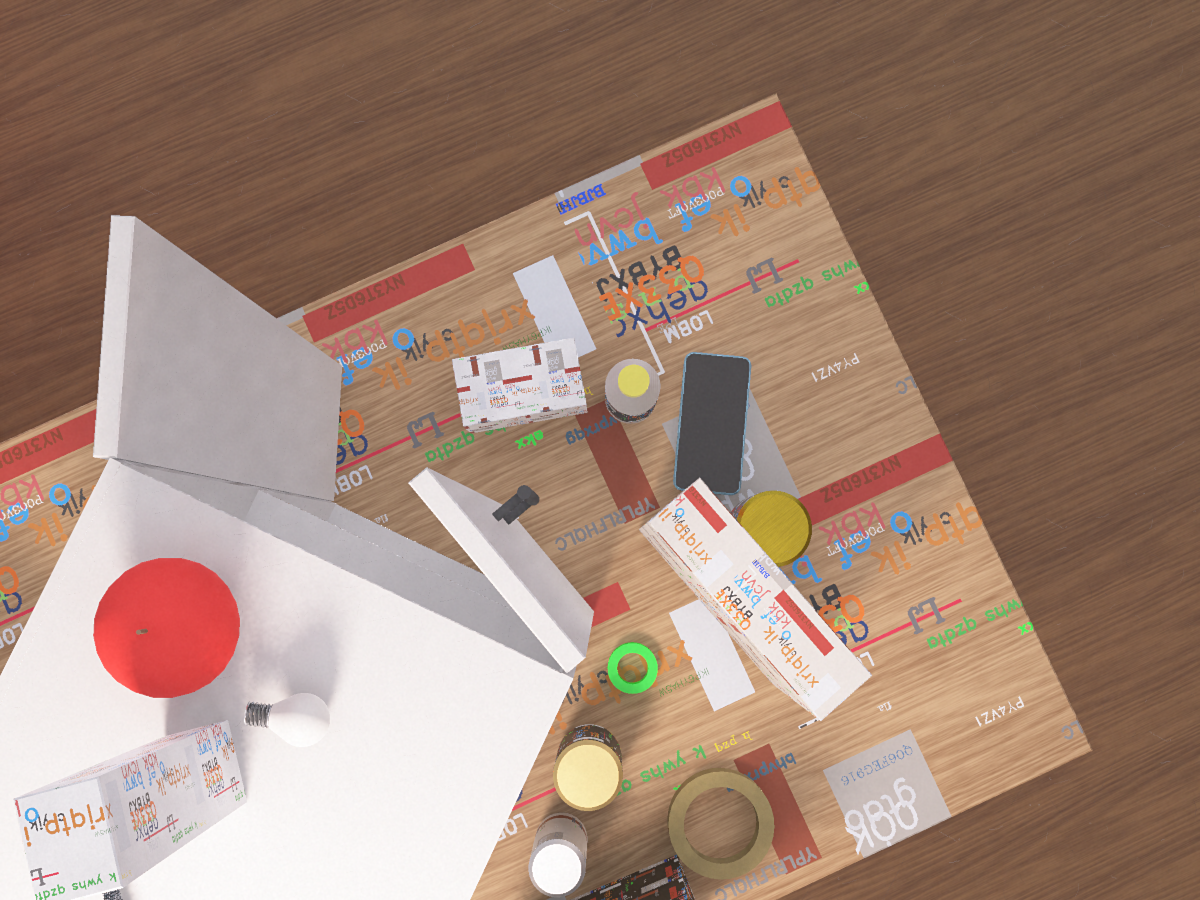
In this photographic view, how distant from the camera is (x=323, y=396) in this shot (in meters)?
1.294

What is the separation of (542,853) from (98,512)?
24.13 inches

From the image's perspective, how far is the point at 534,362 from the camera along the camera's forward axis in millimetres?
1304

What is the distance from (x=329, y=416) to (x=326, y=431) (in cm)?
1.9

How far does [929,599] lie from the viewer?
53.49 inches

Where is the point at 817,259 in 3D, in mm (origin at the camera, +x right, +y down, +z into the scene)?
(231, -203, 1388)

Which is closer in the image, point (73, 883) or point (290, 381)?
point (73, 883)

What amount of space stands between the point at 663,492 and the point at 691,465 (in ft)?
0.135

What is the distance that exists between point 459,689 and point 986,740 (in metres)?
0.786

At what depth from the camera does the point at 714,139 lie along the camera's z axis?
1.399 metres

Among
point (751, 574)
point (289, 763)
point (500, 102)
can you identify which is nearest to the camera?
point (289, 763)

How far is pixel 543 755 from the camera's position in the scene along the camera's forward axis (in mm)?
1347

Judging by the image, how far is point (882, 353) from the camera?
4.526 feet

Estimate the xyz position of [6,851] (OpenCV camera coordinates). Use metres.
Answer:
(-0.336, 0.227, 0.739)

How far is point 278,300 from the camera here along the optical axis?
7.099ft

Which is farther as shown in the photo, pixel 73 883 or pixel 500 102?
pixel 500 102

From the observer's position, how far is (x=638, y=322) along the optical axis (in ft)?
4.538
